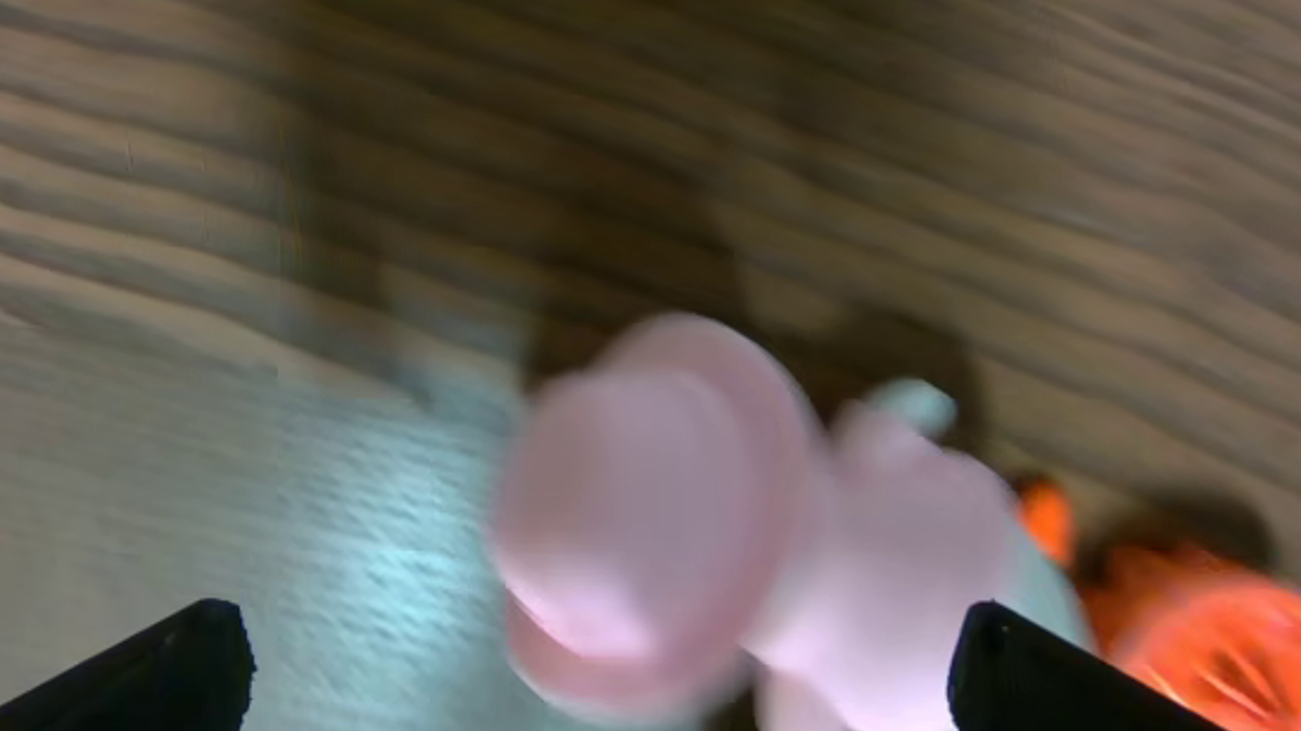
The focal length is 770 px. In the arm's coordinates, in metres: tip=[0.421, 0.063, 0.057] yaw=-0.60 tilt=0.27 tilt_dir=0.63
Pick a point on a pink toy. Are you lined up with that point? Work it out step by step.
Pink toy: pixel (701, 513)
Where the gripper would land: (568, 575)
Error right in the image ~ 0.018 m
Error up in the image ~ 0.010 m
Image right, in the arm's axes = (cos(yaw), sin(yaw)) = (cos(-0.60), sin(-0.60)) = (0.825, -0.565)
Image up, in the arm's axes = (-sin(yaw), cos(yaw)) = (0.565, 0.825)
Move = error right * image right + error up * image up = 0.018 * (0.825, -0.565) + 0.010 * (0.565, 0.825) = (0.020, -0.002) m
Goal = tip + move = (0.421, 0.063) + (0.020, -0.002) = (0.441, 0.061) m
Distance to move = sqrt(0.020**2 + (-0.002)**2) = 0.02010 m
Lined up (within 0.02 m)? 0.02010 >= 0.02, so no
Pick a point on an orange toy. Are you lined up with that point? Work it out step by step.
Orange toy: pixel (1223, 653)
Where the gripper would land: (568, 575)
Error right in the image ~ 0.135 m
Error up in the image ~ -0.035 m
Image right, in the arm's axes = (cos(yaw), sin(yaw)) = (cos(-0.60), sin(-0.60)) = (0.825, -0.565)
Image up, in the arm's axes = (-sin(yaw), cos(yaw)) = (0.565, 0.825)
Move = error right * image right + error up * image up = 0.135 * (0.825, -0.565) + (-0.035) * (0.565, 0.825) = (0.092, -0.105) m
Goal = tip + move = (0.421, 0.063) + (0.092, -0.105) = (0.513, -0.042) m
Distance to move = sqrt(0.092**2 + (-0.105)**2) = 0.140 m
Lined up (within 0.02 m)? 0.140 >= 0.02, so no
